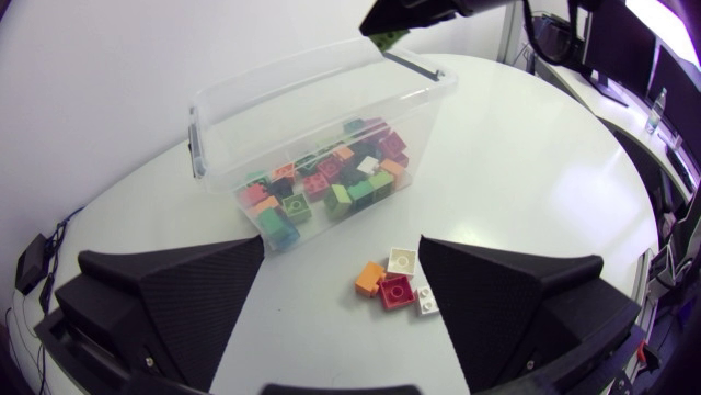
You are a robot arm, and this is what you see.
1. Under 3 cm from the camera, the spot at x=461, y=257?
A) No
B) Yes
A) No
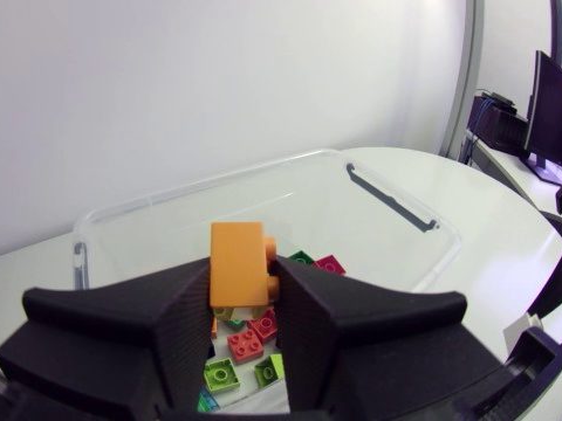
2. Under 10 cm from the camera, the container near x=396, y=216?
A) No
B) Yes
A) No
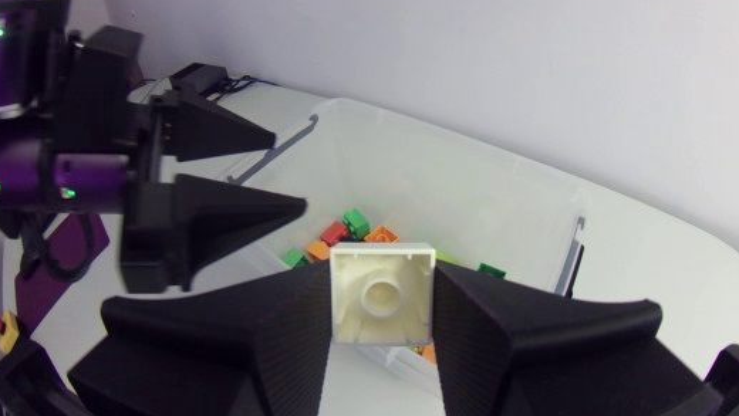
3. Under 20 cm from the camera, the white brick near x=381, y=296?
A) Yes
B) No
A) Yes
